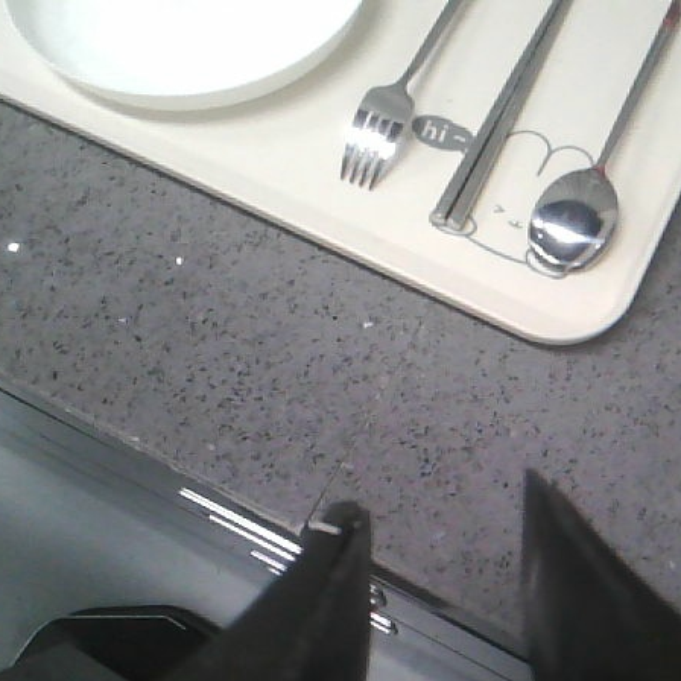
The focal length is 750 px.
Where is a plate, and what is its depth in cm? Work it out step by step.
Pixel: (152, 53)
Endpoints: (40, 55), (327, 55)
Size in the image = 327 - 40 = 287 px
Physical size ≈ 13.9 cm
Distance = focal length · physical size / size in the image = 750 · 13.9 / 287 = 36.3 cm
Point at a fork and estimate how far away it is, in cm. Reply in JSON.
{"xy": [385, 113], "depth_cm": 34.8}
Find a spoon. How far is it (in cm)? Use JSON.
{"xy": [578, 212], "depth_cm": 32.8}
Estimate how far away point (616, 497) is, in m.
0.285
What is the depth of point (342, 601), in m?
0.088
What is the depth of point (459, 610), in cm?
26.8
